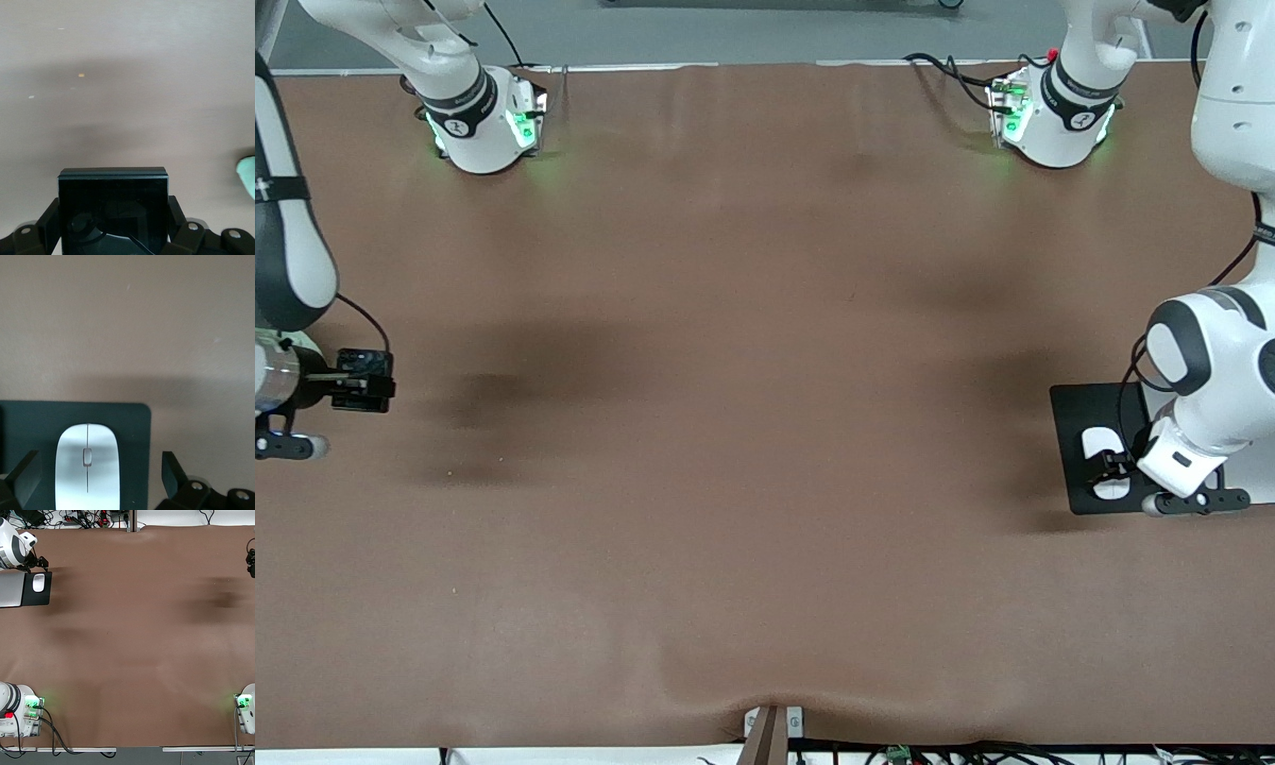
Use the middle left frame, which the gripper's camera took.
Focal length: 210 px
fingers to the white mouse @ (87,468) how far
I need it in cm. 3.4 centimetres
